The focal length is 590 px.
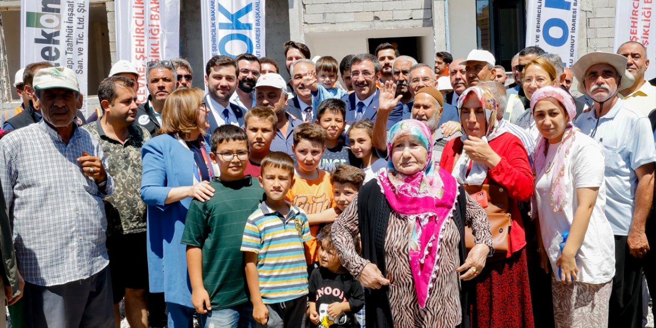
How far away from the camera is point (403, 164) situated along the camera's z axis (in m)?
3.22

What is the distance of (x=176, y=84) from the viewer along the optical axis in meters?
5.36

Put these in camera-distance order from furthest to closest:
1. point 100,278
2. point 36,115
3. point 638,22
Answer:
point 638,22 → point 36,115 → point 100,278

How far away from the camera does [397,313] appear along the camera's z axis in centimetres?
321

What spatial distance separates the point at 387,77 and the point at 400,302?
428 cm

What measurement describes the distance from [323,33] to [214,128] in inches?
278

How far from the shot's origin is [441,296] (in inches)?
125

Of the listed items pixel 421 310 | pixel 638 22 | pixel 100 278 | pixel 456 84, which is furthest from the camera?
pixel 638 22

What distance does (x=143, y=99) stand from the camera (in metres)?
8.77

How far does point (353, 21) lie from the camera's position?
11.4m

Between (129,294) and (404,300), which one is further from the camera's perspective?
(129,294)

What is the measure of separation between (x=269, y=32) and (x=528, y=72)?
8.34 meters

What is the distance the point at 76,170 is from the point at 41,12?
6.23 meters

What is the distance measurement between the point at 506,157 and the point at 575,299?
0.97 metres

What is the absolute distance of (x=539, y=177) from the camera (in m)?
3.78

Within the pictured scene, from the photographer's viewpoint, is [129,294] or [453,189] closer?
[453,189]

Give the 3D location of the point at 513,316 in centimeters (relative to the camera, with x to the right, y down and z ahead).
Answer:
(112, 92, 354)

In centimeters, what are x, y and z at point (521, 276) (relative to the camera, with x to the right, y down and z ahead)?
(118, 68, 358)

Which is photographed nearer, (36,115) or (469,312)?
(469,312)

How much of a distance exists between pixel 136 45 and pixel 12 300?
22.1 ft

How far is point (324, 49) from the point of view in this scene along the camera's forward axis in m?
12.3

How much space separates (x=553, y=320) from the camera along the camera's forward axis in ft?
12.8

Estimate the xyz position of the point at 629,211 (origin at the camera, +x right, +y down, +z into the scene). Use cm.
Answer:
(208, 33, 405)
